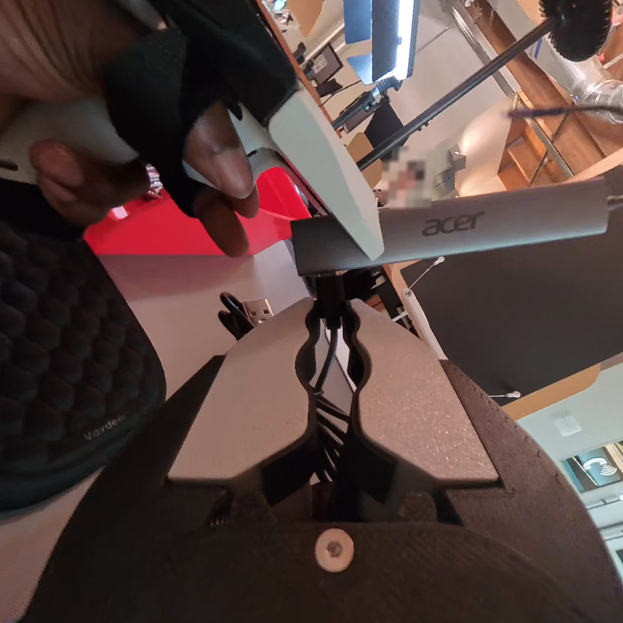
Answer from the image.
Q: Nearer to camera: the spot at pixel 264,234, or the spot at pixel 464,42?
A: the spot at pixel 264,234
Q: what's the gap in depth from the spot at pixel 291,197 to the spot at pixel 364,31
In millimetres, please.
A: roughly 382 mm
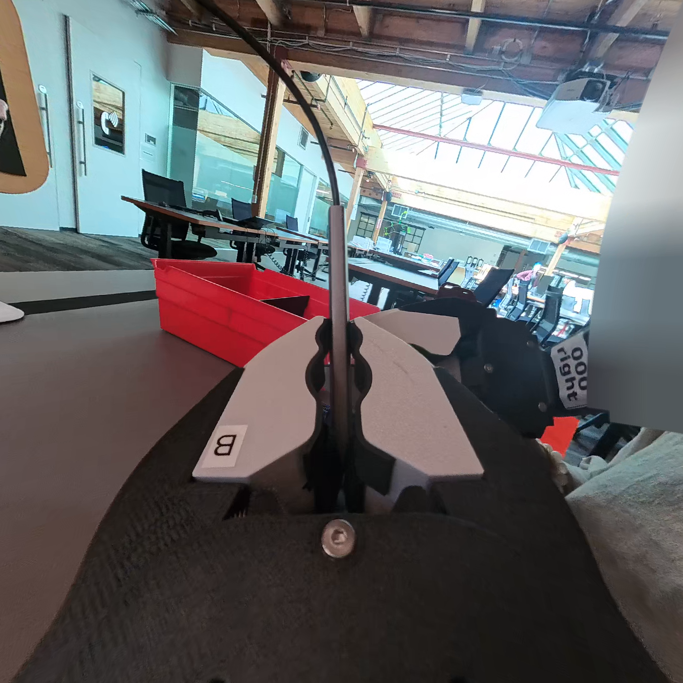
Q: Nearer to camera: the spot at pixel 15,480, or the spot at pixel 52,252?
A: the spot at pixel 15,480
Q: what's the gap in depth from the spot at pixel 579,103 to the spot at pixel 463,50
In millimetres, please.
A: roughly 638 mm
